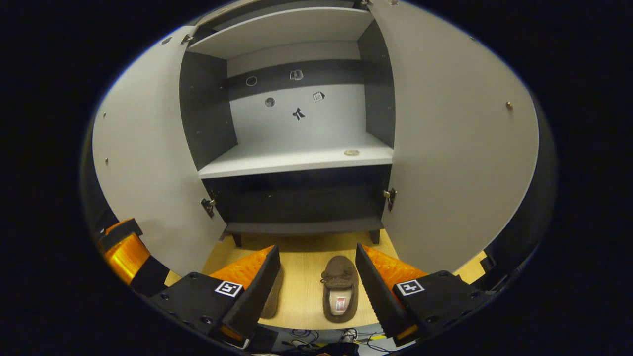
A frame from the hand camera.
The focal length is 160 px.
distance from the surface at (204, 149) to the surface at (374, 141) (millimeters)?
=> 490 mm
The surface at (214, 193) vs the surface at (283, 292): is the first one nearer the camera? (Y/N)
=> N
Check if the surface at (204, 149) is closer to camera than the surface at (242, 108). (Y/N)
=> Y
